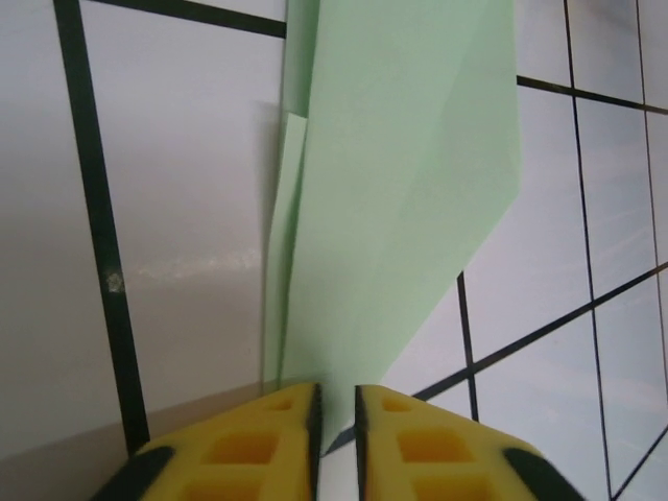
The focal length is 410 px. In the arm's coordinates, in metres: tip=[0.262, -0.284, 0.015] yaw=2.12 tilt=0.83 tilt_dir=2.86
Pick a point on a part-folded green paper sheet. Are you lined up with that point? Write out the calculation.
Part-folded green paper sheet: at (400, 174)
Going straight down, the gripper lands at: (327, 399)
Offset right in the picture ≈ 0.026 m
Offset up in the picture ≈ 0.058 m
Picture right, in the arm's axes = (cos(yaw), sin(yaw)) = (cos(2.12), sin(2.12)) = (-0.522, 0.853)
Picture up, in the arm's axes = (-sin(yaw), cos(yaw)) = (-0.853, -0.522)
Move = offset right * picture right + offset up * picture up = 0.026 * (-0.522, 0.853) + 0.058 * (-0.853, -0.522) = (-0.063, -0.008) m
New position = tip + move = (0.262, -0.284) + (-0.063, -0.008) = (0.199, -0.292) m
Length of the move = sqrt((-0.063)^2 + (-0.008)^2) = 0.064 m
Lined up (within 0.02 m)? 0.064 >= 0.02, so no
